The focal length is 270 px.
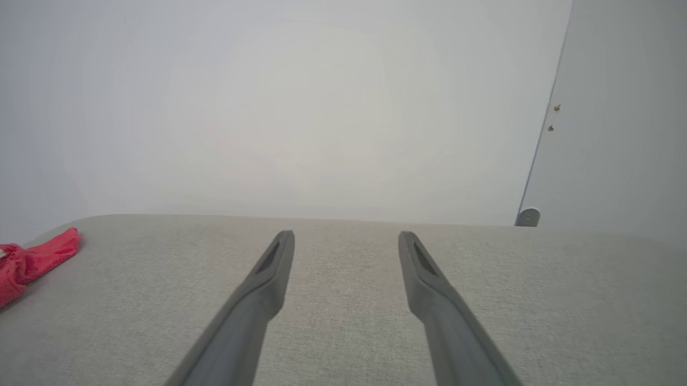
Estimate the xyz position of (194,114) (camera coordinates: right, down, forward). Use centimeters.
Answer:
(-31.8, -16.6, 56.5)

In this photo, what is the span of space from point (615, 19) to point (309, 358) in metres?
0.623

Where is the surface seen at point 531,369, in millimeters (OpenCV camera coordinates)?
(142, 134, 193)

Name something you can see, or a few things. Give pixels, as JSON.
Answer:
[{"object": "garment", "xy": [33, 257]}]

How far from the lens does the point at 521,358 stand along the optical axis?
7.92 inches

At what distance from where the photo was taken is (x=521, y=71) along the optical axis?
42.7 centimetres

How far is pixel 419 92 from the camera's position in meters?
0.471

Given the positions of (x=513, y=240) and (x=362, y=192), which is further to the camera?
(x=362, y=192)

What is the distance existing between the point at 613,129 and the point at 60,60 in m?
1.135

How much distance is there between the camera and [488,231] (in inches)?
14.23

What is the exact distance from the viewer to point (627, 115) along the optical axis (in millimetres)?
447

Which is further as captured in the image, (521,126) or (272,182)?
(272,182)

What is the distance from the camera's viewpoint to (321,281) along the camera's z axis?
28.8cm

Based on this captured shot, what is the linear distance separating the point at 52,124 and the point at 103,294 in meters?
0.641

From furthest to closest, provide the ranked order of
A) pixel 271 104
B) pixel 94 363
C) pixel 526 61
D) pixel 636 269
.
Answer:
pixel 271 104 → pixel 526 61 → pixel 636 269 → pixel 94 363

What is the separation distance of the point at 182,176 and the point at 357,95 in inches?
18.37

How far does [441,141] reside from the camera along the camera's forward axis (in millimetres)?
502

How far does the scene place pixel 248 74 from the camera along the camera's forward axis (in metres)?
0.508
